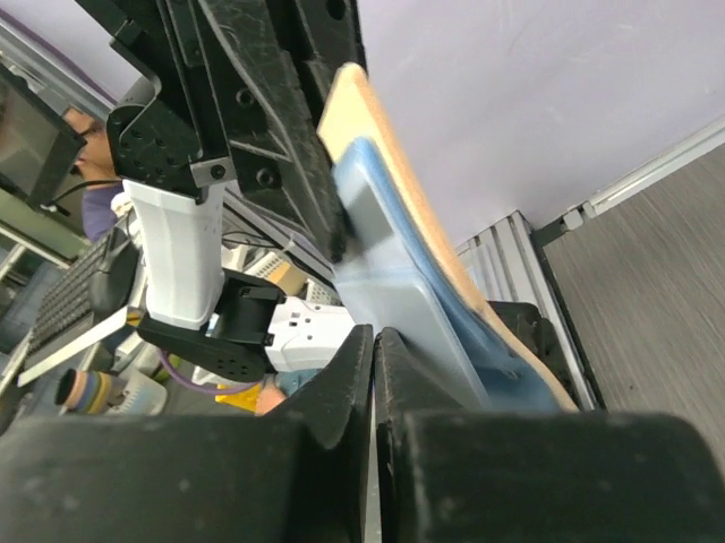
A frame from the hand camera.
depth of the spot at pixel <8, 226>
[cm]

365.8 centimetres

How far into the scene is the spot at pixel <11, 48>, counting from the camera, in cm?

55.5 centimetres

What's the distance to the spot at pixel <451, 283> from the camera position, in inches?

4.0 inches

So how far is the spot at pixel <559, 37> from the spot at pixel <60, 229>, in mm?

4234 millimetres

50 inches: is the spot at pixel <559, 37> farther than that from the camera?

no

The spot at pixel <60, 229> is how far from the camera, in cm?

390.9 centimetres

